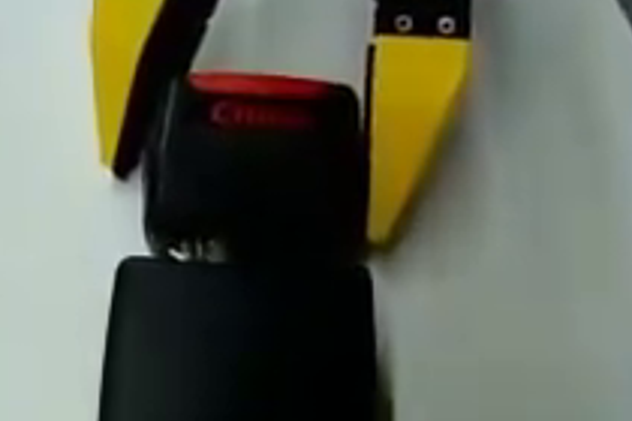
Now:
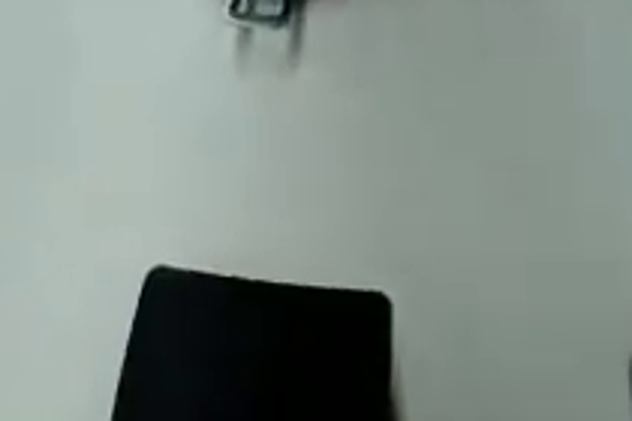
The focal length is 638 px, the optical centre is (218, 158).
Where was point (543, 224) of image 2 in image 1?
hidden
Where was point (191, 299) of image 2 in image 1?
moved
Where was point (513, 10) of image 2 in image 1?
out of view
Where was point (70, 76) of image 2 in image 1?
out of view
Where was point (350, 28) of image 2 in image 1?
out of view
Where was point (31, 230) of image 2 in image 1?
out of view
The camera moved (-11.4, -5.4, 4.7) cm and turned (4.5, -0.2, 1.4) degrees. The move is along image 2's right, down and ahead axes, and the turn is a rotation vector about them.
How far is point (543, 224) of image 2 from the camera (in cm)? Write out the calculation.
In image 1: hidden, so can't triangulate
Estimated depth ≈ 16.5 cm
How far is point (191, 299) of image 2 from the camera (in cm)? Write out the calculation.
In image 1: it moved, so can't triangulate
Estimated depth ≈ 11.7 cm
